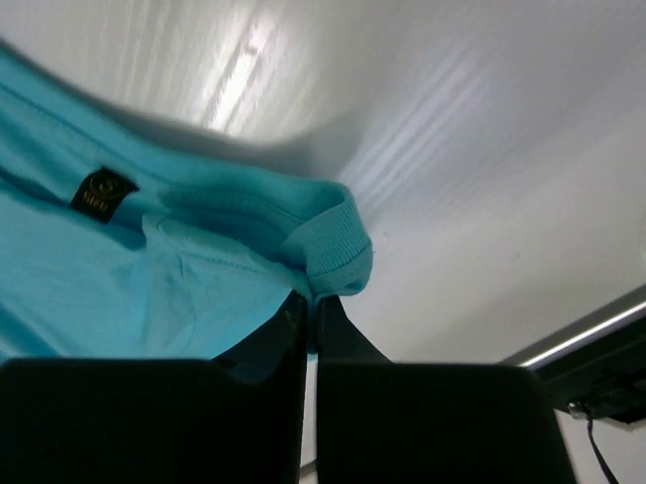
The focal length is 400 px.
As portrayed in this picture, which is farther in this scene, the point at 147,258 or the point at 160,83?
the point at 147,258

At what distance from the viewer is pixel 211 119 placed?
0.134 metres

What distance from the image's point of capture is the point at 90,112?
0.133 meters

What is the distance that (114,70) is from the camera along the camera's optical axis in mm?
124

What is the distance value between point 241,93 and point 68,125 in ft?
0.214

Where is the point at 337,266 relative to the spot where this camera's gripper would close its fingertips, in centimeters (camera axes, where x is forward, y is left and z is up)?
(-1.4, -0.8, 1.0)

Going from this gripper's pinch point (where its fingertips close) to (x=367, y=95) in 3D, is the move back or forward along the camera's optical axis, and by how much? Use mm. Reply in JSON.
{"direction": "back", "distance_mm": 24}

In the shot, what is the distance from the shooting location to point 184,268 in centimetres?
17.1

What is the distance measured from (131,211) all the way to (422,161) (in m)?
0.118

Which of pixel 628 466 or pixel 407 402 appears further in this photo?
pixel 628 466

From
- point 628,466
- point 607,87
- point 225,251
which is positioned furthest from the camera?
point 628,466

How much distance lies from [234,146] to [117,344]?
0.517ft

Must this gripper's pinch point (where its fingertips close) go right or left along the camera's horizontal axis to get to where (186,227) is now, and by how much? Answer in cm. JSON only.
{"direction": "left", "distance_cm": 5.3}

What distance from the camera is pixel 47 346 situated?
0.777 feet

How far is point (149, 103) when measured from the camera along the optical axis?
13.1cm

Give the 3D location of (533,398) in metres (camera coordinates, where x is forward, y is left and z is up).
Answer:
(0.032, -0.017, -0.013)

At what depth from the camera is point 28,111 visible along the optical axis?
136 mm

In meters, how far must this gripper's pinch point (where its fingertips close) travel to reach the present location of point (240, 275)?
0.034

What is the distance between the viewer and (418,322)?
21.1cm

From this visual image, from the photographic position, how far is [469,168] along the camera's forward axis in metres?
0.143

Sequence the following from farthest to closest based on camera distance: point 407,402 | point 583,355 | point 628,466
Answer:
point 628,466 → point 583,355 → point 407,402

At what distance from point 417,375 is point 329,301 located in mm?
89

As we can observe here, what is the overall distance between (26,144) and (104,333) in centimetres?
12.0

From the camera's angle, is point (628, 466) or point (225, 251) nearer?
point (225, 251)

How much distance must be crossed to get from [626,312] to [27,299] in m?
0.309

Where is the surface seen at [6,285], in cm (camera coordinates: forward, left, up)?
(20.1, 16.7, -2.4)

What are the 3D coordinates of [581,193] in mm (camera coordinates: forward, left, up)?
(147, -94, 17)
